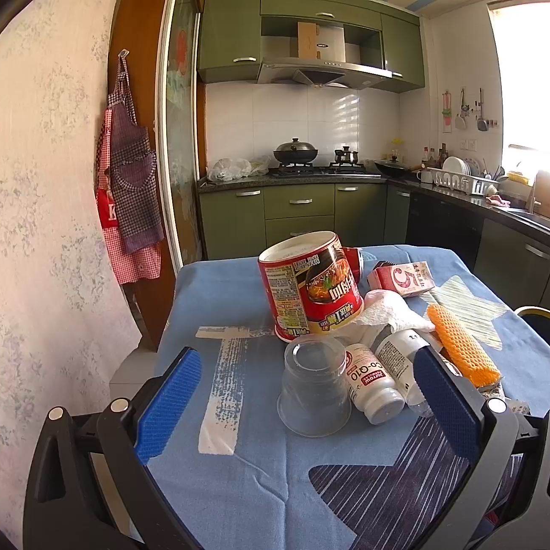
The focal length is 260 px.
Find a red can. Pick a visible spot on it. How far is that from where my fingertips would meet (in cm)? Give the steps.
Where the fingertips would meet: pixel (302, 346), depth ≈ 13.1 cm
Red can: pixel (309, 283), depth ≈ 29.1 cm
Forward = object depth − fingertip depth = 29.1 − 13.1 = 16.0 cm
Right of the fingertips ≈ 0.7 cm
Down from the fingertips ≈ -3.0 cm
Distance = √(forward² + right² + down²) = √(16.0² + 0.7² + (-3.0)²) = 16.3 cm
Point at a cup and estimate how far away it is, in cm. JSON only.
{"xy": [314, 403], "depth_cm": 20.4}
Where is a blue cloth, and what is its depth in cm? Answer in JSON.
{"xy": [281, 489], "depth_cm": 16.7}
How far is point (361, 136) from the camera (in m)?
1.97
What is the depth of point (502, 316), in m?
0.36
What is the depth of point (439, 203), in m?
1.21
